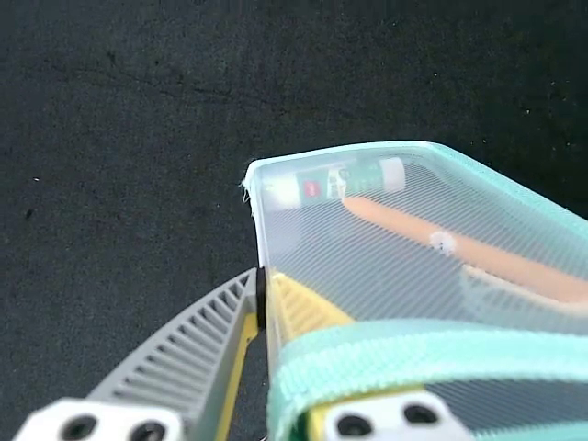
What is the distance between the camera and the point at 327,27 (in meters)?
0.261

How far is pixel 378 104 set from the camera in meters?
0.262

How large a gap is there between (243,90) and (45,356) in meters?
0.217

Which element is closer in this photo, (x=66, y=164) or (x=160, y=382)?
(x=160, y=382)

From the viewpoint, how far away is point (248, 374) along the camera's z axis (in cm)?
26.2

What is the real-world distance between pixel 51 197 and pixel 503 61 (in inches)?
11.74

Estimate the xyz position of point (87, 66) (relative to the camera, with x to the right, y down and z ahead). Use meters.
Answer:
(-0.126, -0.095, 0.269)

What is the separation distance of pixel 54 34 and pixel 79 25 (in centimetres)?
1.7

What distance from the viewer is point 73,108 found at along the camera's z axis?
271 millimetres

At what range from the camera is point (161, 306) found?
0.893ft

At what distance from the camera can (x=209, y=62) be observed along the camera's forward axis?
0.266 meters

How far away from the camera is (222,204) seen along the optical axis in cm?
26.8

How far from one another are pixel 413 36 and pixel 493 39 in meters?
0.049

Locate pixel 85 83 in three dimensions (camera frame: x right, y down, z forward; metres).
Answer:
(-0.127, -0.085, 0.270)

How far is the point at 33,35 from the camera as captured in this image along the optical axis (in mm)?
270
